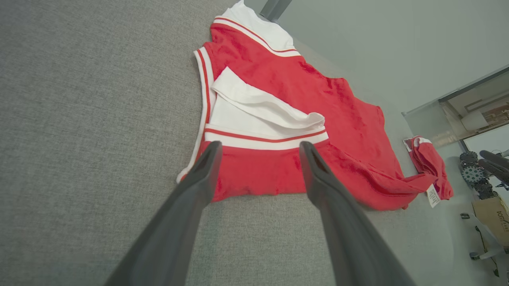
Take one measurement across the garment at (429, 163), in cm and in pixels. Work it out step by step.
Real span ≈ 17.5 cm
Endpoints: (412, 137), (451, 197)
Span in the image = √((451 − 412)² + (197 − 137)²) = 72 px
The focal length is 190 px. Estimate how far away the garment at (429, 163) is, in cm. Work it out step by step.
Depth = focal length × real span ÷ span in the image = 190 × 17.5 ÷ 72 = 46.2 cm
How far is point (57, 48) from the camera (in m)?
0.150
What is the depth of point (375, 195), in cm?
27.5
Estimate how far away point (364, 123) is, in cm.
36.7
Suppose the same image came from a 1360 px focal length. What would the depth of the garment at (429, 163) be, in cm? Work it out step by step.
Depth = focal length × real span ÷ span in the image = 1360 × 17.5 ÷ 72 = 330.6 cm
